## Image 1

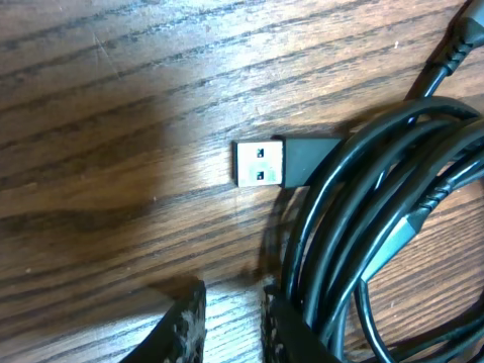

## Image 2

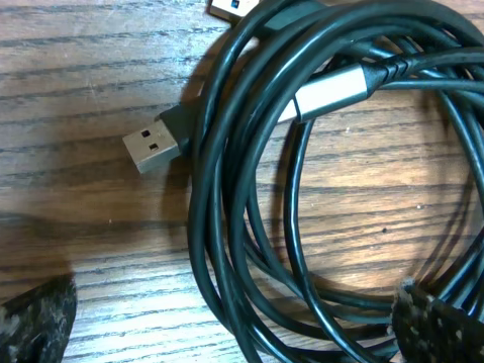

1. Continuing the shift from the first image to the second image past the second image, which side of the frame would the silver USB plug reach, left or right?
Left
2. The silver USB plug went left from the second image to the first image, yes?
No
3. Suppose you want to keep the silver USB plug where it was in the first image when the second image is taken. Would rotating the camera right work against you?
Yes
